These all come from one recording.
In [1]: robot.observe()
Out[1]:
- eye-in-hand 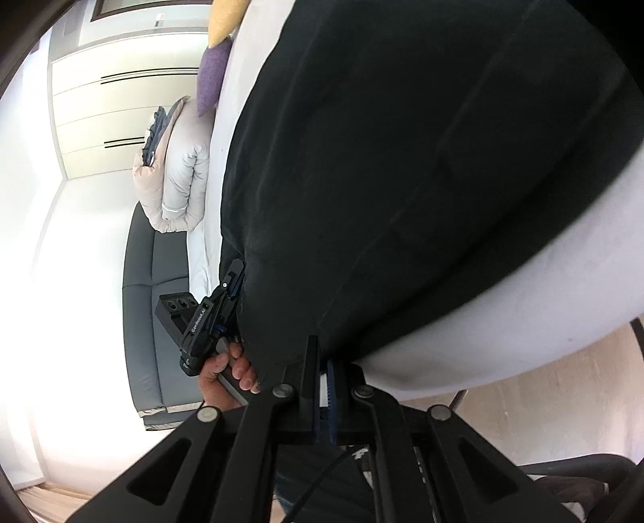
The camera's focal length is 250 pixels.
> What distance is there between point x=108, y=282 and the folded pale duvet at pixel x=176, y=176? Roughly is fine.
approximately 114 centimetres
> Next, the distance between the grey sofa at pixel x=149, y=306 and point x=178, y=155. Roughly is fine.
approximately 99 centimetres
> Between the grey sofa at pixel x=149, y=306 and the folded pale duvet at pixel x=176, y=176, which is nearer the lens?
the folded pale duvet
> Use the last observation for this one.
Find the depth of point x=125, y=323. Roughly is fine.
approximately 122 centimetres
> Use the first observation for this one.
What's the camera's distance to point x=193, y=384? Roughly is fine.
approximately 117 centimetres
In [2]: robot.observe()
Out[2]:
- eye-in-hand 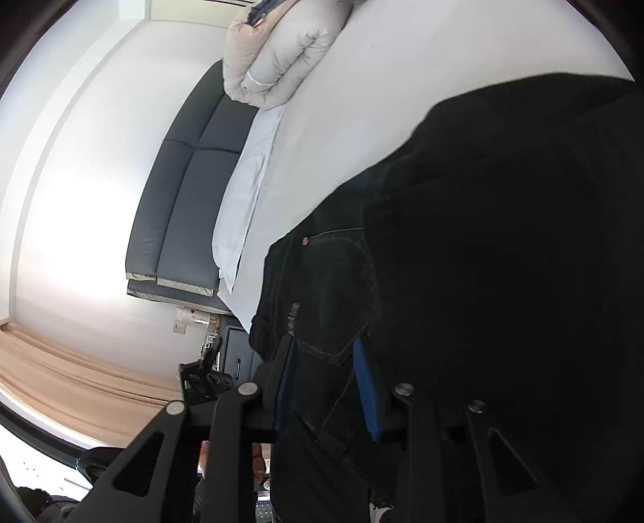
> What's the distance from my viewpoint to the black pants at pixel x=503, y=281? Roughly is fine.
approximately 10 centimetres
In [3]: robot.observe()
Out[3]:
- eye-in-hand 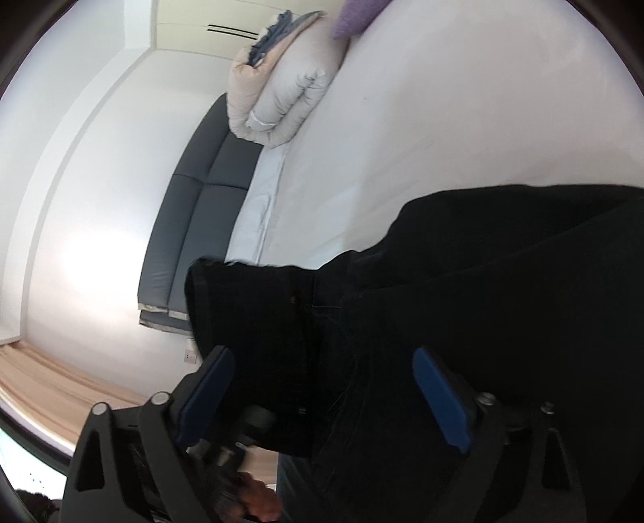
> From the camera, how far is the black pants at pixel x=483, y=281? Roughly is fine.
approximately 10 centimetres
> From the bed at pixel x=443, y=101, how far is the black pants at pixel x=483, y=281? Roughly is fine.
approximately 21 centimetres
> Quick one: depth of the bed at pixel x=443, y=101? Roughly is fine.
approximately 19 centimetres
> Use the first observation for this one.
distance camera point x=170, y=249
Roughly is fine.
approximately 157 centimetres
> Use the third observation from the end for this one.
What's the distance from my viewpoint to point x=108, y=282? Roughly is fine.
approximately 135 centimetres
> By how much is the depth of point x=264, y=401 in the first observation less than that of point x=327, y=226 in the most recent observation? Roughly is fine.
33 centimetres
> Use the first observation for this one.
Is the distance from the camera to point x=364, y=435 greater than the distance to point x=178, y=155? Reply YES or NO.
NO
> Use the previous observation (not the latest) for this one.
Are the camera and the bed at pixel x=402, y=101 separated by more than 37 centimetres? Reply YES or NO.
NO
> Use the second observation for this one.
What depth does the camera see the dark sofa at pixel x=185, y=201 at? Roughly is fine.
approximately 125 centimetres
